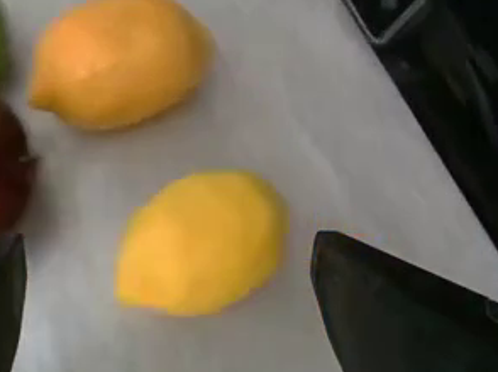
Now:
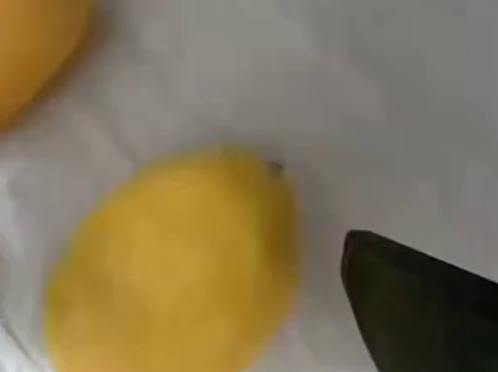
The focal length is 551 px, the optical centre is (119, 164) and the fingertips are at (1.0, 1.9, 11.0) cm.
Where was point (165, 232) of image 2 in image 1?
[222, 200]
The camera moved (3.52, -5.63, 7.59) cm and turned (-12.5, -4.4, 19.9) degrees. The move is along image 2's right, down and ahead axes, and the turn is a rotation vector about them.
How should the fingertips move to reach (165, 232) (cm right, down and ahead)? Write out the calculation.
Same point in image 1: (222, 200)
Lens distortion: small
With the camera's turn undone = (222, 200) rotated by (12.5, 4.4, -19.9) degrees = (253, 35)
Disparity in y = 35 − 232 = -197 px
Pixels from centre = 35 − 164 = -129 px
Depth = (focal length × move down − pixels from centre × move ahead) ÷ disparity = (551 × (-5.63) − (-129) × 7.59) ÷ (-197) = (-3102.13 − (-979.11)) ÷ (-197) = -2123.02 ÷ (-197) = 10.8 cm
Right of the camera = (x − centre x) × depth ÷ focal length = (165 − 119) × 10.8 ÷ 551 = 0.9 cm
Down from the camera = (y − centre y) × depth ÷ focal length = (232 − 164) × 10.8 ÷ 551 = 1.3 cm
From the fingertips = (right, down, depth) − fingertips = (0.9, 1.3, 10.8) − (1.0, 1.9, 11.0) = (-0.1, -0.6, -0.2) cm
Between the fingers? yes
